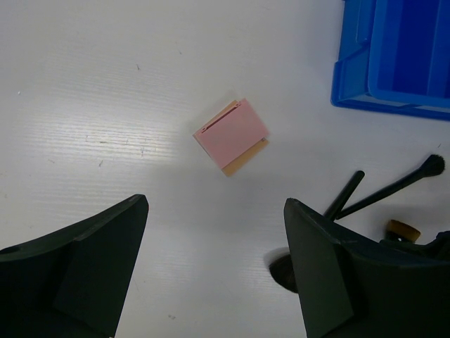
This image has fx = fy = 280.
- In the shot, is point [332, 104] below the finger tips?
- no
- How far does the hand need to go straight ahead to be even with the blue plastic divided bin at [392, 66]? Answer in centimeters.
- approx. 26.0 centimetres
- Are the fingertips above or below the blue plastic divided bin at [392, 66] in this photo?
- below
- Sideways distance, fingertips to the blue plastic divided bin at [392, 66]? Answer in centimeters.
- 22.8 centimetres right
